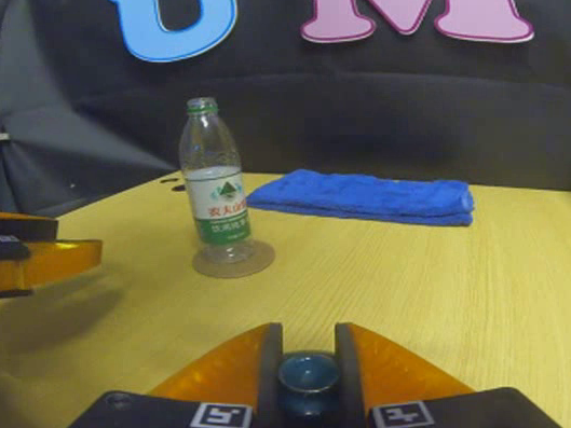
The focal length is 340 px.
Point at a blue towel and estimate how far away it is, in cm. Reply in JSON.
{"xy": [350, 196], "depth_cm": 55.9}
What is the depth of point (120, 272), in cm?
39.9
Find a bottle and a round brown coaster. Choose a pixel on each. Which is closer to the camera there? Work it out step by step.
Bottle: pixel (211, 164), depth ≈ 35.7 cm
Round brown coaster: pixel (240, 268), depth ≈ 40.3 cm
Compare the depths: 35.7 < 40.3
Answer: bottle
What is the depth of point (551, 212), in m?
0.47
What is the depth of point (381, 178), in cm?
65.8
